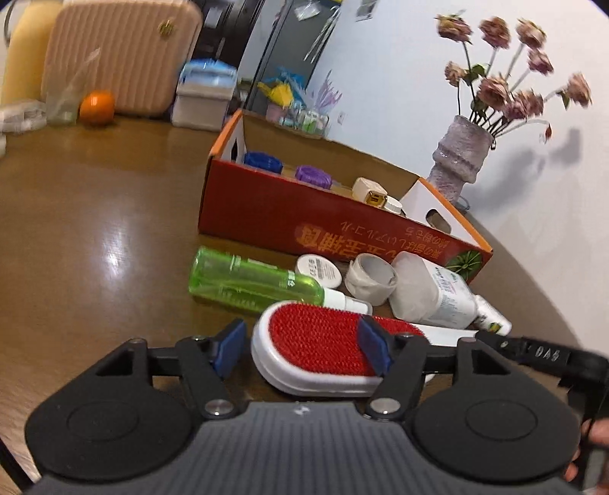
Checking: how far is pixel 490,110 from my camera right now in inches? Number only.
20.6

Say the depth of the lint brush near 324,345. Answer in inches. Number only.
5.6

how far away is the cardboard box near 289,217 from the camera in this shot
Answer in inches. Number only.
9.0

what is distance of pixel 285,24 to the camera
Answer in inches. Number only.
85.1

